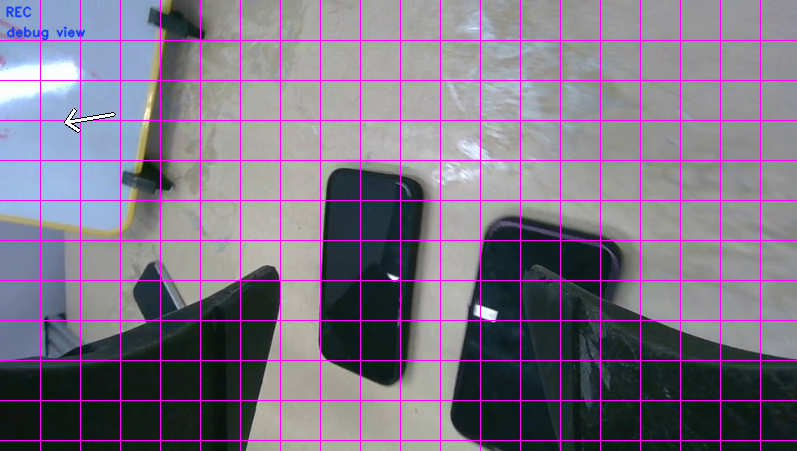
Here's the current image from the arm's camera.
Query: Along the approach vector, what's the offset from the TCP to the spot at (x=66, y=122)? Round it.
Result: The forward distance from the fingertips along the approach axis to the spot at (x=66, y=122) is 0.22 m.
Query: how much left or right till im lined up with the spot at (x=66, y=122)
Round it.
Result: Seen from the wrist camera, the spot at (x=66, y=122) is offset from the fingertips by 0.30 m to the left.
